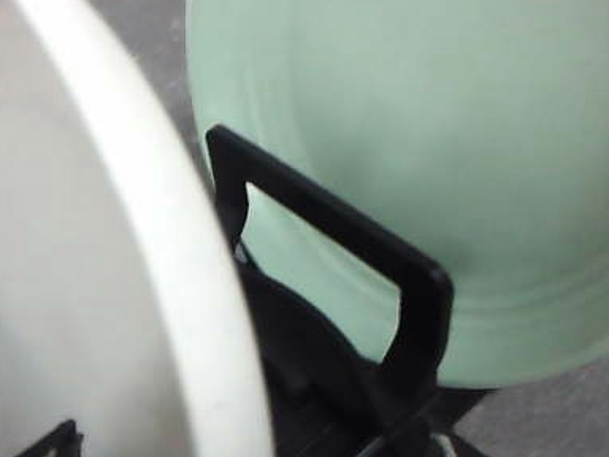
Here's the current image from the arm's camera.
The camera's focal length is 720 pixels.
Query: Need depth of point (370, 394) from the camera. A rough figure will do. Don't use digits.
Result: twenty-four centimetres
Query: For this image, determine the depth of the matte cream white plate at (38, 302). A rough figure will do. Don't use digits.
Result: eighteen centimetres
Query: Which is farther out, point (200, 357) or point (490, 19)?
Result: point (490, 19)
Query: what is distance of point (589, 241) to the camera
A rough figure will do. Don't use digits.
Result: twenty-two centimetres
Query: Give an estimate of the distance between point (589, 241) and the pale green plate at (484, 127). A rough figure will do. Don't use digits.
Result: five centimetres
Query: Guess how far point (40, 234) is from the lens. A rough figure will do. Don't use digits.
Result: seventeen centimetres
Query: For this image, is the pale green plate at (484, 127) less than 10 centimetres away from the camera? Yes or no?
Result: no
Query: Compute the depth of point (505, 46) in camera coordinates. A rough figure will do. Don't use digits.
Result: twenty-three centimetres
